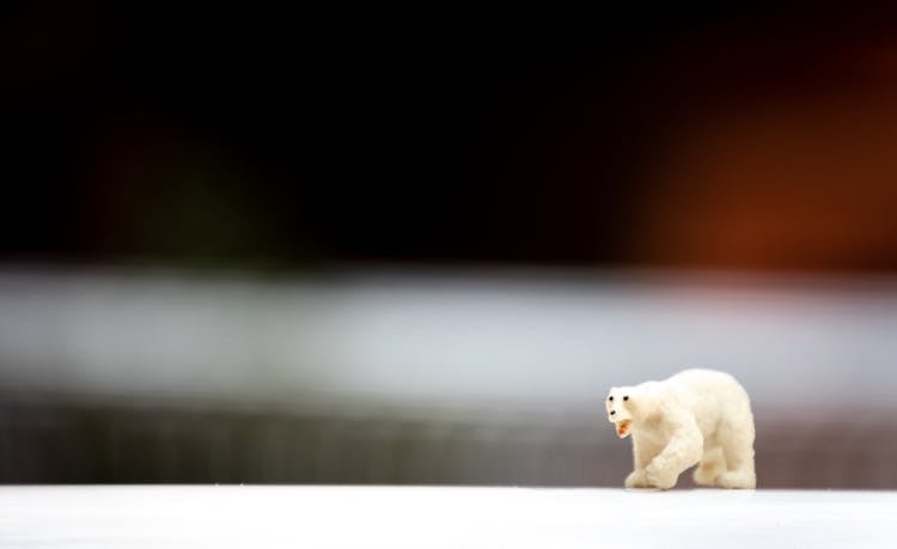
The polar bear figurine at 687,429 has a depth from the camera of 26 inches.
